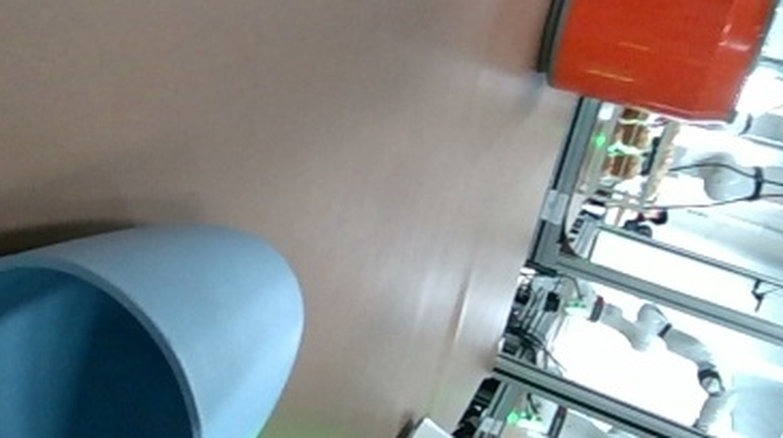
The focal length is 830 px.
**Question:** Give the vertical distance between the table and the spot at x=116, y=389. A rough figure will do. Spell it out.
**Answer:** two centimetres

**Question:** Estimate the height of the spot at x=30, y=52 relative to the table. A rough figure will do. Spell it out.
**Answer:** zero centimetres

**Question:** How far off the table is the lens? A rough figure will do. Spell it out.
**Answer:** fourteen centimetres

